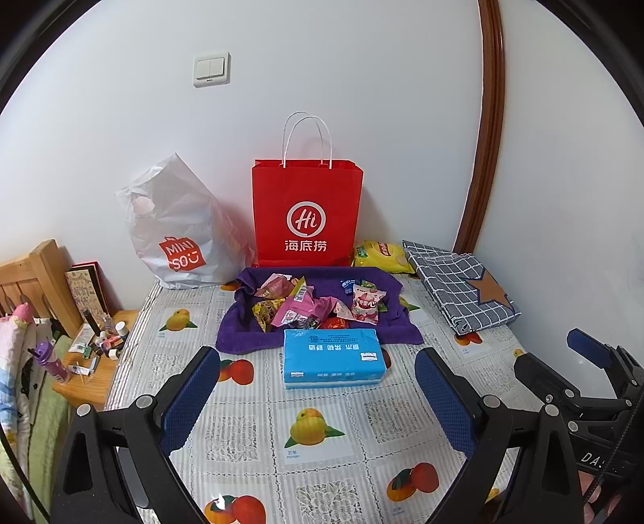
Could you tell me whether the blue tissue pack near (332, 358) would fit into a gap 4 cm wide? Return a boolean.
false
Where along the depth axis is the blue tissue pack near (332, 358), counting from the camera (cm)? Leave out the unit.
35.4
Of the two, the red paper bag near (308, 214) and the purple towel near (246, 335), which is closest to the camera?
purple towel
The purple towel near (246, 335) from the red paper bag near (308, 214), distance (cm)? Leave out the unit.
27.8
